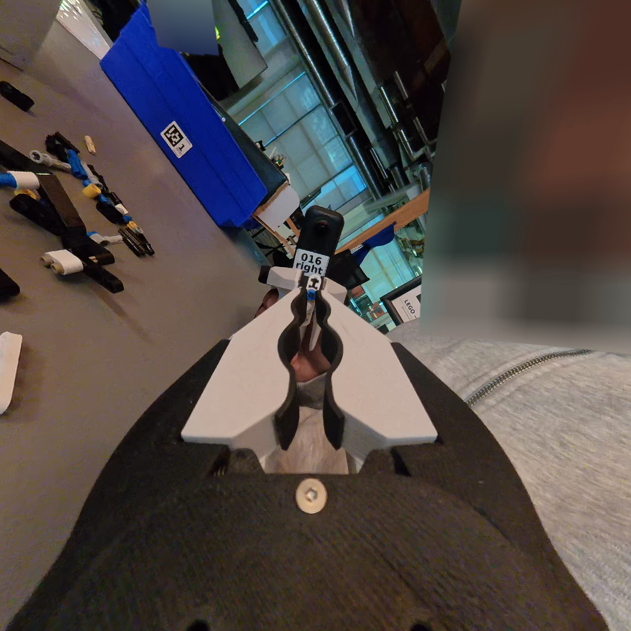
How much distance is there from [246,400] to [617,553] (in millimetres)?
155

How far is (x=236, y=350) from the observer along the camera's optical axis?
0.296 feet

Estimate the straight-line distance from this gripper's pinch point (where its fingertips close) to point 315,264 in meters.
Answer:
0.166

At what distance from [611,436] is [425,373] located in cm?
13.6

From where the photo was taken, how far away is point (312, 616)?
1.47 inches

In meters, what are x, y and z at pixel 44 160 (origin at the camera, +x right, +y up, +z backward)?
(-0.171, 0.098, -0.167)

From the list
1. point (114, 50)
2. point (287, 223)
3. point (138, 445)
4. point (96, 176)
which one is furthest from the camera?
point (287, 223)

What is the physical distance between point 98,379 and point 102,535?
0.328 feet

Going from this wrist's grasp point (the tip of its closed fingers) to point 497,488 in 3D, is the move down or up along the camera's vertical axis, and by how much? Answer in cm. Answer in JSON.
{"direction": "down", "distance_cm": 5.0}

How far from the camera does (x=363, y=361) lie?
8.6 centimetres

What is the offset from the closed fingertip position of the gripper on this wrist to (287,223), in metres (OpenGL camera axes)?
(-0.177, 0.562, -1.515)

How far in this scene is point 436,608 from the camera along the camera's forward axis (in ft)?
0.125

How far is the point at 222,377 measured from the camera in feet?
0.262

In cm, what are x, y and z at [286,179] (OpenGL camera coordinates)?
(-5.1, 23.9, -46.8)

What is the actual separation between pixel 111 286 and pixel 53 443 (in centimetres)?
7.4

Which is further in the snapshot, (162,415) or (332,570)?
(162,415)

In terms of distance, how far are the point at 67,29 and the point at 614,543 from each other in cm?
68.1

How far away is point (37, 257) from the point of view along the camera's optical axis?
132 mm

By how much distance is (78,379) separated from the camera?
11.7cm

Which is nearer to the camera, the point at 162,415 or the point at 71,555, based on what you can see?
the point at 71,555

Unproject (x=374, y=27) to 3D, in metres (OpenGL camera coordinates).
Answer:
(0.775, 3.780, -3.478)

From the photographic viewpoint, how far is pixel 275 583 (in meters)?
0.040

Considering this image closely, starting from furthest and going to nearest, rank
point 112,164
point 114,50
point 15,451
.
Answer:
point 114,50
point 112,164
point 15,451

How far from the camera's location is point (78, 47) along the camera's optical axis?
0.344m

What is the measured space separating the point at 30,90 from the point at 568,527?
43.2 centimetres

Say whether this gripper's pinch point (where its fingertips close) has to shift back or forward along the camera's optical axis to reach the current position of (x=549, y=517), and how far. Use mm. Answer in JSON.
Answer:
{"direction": "back", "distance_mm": 32}
